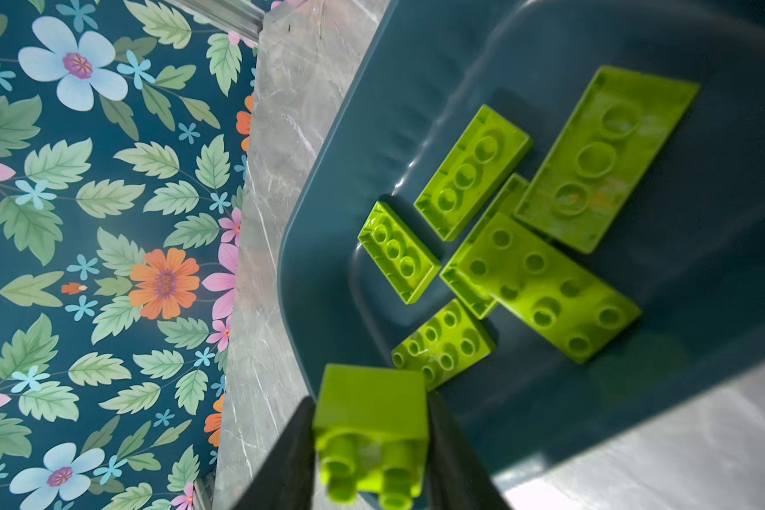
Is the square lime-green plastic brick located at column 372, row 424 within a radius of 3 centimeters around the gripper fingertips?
Yes.
